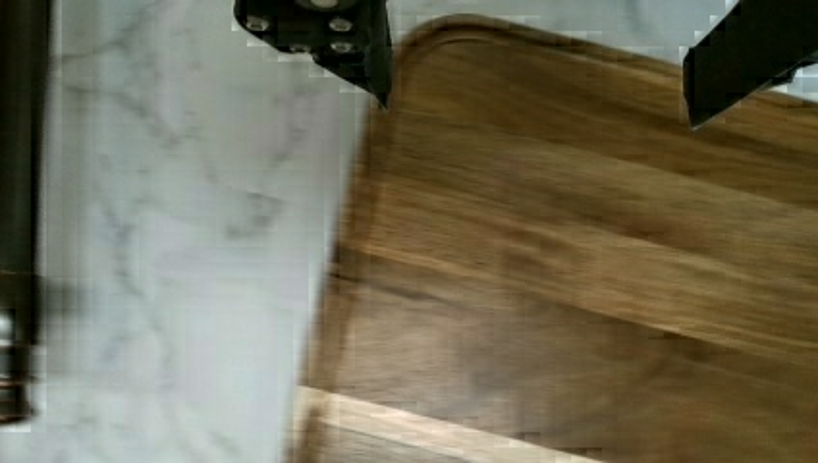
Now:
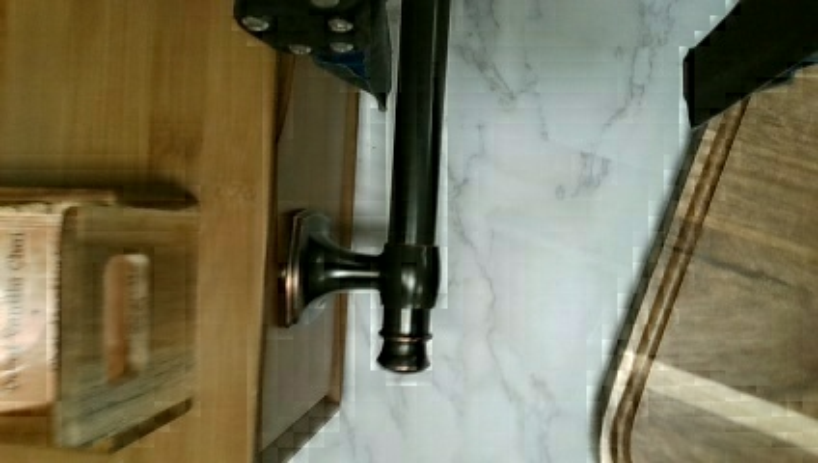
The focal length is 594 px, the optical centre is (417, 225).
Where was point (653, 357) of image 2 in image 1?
[326, 389]
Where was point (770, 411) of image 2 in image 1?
[447, 430]
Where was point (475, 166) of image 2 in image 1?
[140, 212]
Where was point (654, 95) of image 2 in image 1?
[316, 140]
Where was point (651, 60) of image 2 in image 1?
[309, 107]
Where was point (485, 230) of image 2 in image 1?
[154, 280]
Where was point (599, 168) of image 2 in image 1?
[269, 208]
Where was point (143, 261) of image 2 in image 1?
out of view
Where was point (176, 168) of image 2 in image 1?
out of view
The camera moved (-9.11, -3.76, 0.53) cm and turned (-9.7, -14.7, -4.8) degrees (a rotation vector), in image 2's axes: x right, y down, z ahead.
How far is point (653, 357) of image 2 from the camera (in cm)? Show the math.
In image 1: (326, 389)
Lens distortion: small
Corrected for the turn = (326, 389) rotated by (9.7, 14.7, 4.8) degrees = (471, 282)
Disparity in x = 471 − 653 = -182 px
Pixels from centre = 471 − 417 = 54 px
Depth = (focal length × move right − pixels from centre × move ahead) / disparity = (594 × (-9.11) − 54 × 0.53) / (-182) = (-5411.34 − 28.62) / (-182) = -5439.96 / (-182) = 29.9 cm
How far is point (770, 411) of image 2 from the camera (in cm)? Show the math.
In image 1: (447, 430)
Lens distortion: small
Corrected for the turn = (447, 430) rotated by (9.7, 14.7, 4.8) degrees = (587, 337)
Disparity in x = 587 − 770 = -183 px
Pixels from centre = 587 − 417 = 170 px
Depth = (focal length × move right − pixels from centre × move ahead) / disparity = (594 × (-9.11) − 170 × 0.53) / (-183) = (-5411.34 − 90.1) / (-183) = -5501.44 / (-183) = 30.1 cm
